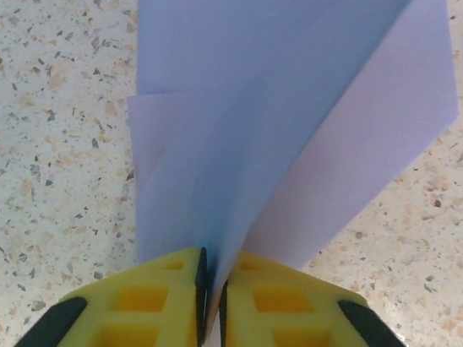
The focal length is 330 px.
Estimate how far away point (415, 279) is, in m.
0.10
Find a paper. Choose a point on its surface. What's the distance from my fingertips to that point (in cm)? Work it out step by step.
Where the fingertips would meet: pixel (211, 264), depth: about 9.3 cm
Paper: pixel (260, 30), depth: about 10.6 cm
Forward = object depth - fingertip depth = 10.6 - 9.3 = 1.3 cm
Right of the fingertips: about 1.6 cm
Down from the fingertips: about -7.1 cm
Distance = sqrt(forward^2 + right^2 + down^2) = sqrt(1.3^2 + 1.6^2 + (-7.1)^2) = 7.4 cm
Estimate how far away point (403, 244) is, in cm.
9.8
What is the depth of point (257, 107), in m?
0.10
